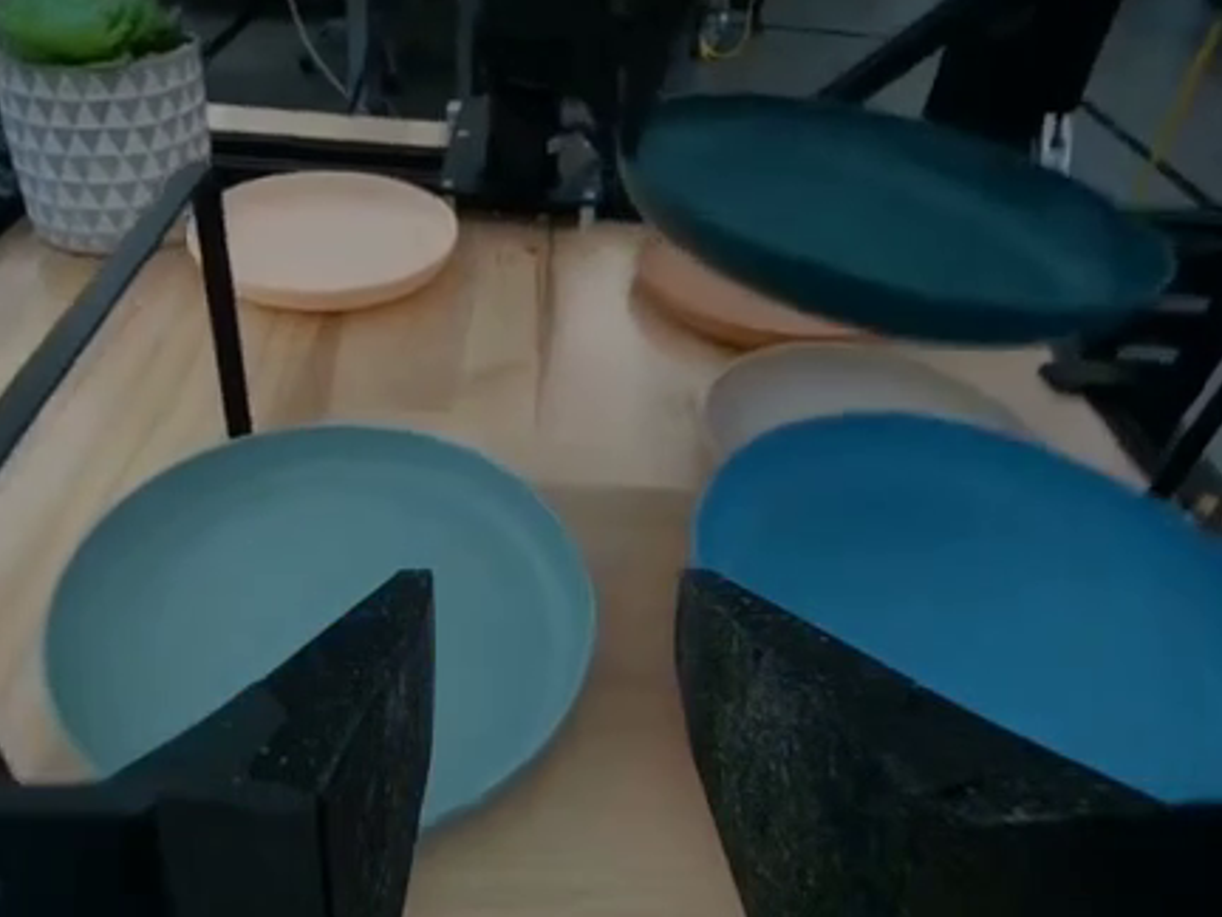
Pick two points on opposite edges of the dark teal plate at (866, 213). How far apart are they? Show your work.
Real size ≈ 17.8 cm
Opposite edges: (641, 146), (1146, 304)
Size in the image = sqrt((1146 - 641)^2 + (304 - 146)^2) = 529 px
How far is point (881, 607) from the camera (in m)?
0.318
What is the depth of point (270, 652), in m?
0.311
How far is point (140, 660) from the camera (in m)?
0.300
